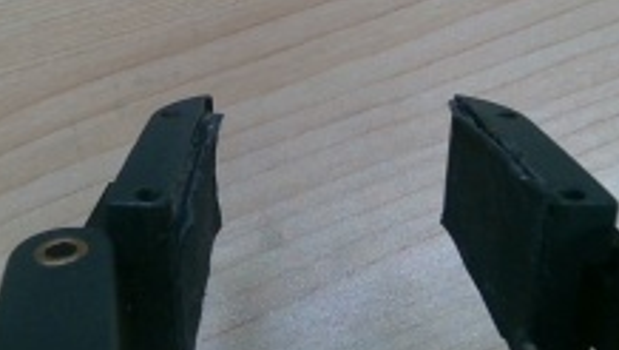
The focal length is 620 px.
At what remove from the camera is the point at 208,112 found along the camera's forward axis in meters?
0.104

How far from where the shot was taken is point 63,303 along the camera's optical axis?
0.202ft

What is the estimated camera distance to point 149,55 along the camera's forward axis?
0.557 feet

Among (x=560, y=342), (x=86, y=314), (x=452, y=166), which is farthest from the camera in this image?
(x=452, y=166)

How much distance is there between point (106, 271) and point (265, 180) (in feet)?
0.293

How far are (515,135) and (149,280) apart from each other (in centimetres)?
5.4

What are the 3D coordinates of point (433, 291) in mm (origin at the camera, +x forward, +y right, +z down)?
(143, 27, 26)

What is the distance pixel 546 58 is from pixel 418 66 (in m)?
0.035

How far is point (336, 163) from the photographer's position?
6.15 inches

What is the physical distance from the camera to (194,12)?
0.176m

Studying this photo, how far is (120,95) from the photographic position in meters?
0.164

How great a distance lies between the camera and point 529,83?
0.166 metres

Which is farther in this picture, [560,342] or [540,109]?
[540,109]

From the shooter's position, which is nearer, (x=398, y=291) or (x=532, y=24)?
(x=398, y=291)

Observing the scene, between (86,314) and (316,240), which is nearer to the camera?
(86,314)

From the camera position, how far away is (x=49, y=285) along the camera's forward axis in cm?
6.4

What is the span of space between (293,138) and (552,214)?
9.1 centimetres

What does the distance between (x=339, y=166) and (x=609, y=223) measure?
0.085 m

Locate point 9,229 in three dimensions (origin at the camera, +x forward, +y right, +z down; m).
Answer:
(0.148, -0.073, 0.013)

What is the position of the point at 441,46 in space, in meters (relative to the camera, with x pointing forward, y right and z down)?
(0.171, 0.036, -0.036)

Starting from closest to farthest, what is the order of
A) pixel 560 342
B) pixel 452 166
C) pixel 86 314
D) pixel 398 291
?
pixel 86 314 < pixel 560 342 < pixel 452 166 < pixel 398 291

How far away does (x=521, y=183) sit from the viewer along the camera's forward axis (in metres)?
0.080
